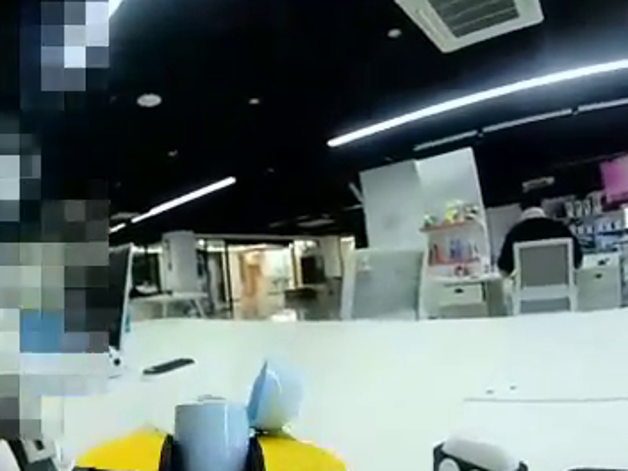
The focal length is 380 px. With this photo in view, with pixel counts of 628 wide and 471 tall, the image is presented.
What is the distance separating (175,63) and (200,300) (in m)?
3.494

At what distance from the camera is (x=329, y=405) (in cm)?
43.9

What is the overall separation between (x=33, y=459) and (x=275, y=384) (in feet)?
0.617

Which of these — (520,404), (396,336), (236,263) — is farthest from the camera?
(236,263)

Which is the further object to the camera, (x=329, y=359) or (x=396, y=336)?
(x=396, y=336)

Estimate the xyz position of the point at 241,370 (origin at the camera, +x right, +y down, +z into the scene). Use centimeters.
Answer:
(-12.6, 24.7, 65.1)

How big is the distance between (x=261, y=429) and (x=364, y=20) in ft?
9.329

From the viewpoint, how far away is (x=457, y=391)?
43.8 centimetres

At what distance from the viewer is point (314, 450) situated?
9.2 cm

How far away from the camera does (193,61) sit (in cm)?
266.8

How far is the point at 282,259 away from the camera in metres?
5.529

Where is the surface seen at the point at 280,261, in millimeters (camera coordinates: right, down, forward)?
(-484, 381, 5522)

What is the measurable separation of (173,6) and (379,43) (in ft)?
5.124

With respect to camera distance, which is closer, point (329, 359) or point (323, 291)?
point (329, 359)

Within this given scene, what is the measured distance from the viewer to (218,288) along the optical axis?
525.4 centimetres

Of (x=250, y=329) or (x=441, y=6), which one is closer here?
(x=250, y=329)

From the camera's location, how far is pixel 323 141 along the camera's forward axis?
4.540m

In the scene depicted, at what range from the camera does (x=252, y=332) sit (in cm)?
113.2

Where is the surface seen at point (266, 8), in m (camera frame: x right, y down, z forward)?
(-0.225, -1.534, 2.206)

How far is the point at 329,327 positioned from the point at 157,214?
186.35 inches

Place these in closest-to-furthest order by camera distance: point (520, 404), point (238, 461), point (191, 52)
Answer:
1. point (238, 461)
2. point (520, 404)
3. point (191, 52)

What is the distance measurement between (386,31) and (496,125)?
2.746 m

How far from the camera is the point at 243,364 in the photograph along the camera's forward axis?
0.687 metres
